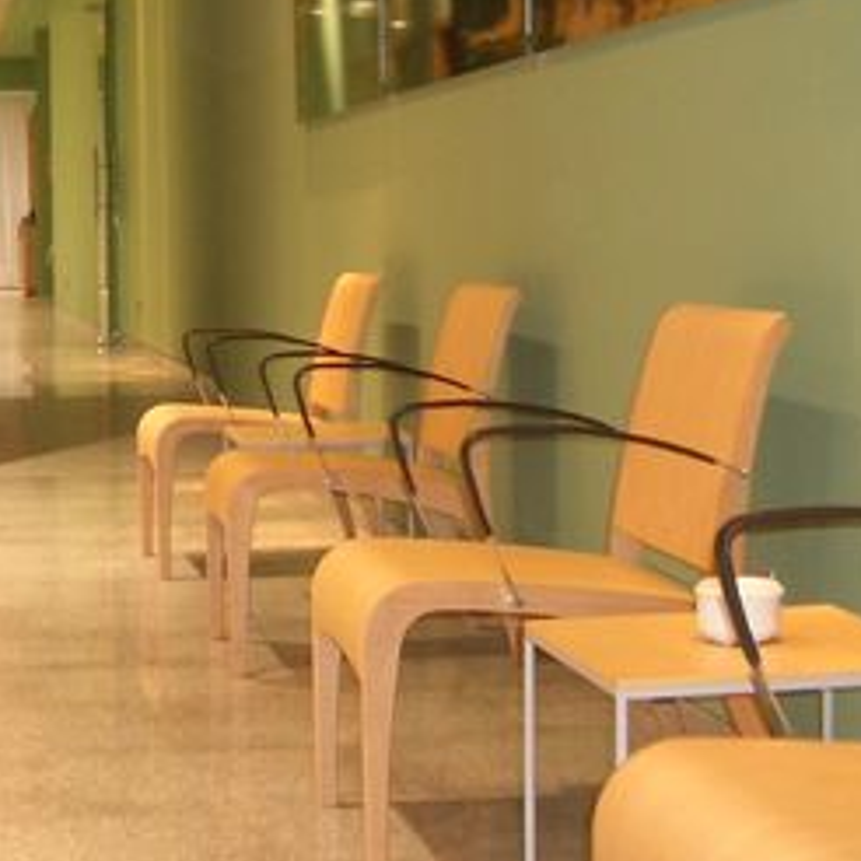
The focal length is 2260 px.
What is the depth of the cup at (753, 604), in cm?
295.4
